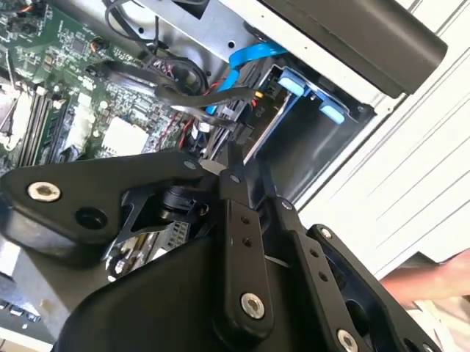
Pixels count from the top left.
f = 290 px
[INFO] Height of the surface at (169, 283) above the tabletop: 287 mm.
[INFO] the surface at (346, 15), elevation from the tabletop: 162 mm.
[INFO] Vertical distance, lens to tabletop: 333 mm.
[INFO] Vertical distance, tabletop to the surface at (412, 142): 0 mm.
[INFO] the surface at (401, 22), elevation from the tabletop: 159 mm.
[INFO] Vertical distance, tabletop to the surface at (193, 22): 89 mm.
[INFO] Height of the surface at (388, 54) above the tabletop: 163 mm.
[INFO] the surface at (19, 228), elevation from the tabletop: 287 mm.
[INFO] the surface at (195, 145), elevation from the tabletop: 63 mm.
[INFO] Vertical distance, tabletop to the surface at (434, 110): 0 mm.
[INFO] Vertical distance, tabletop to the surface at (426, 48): 160 mm.
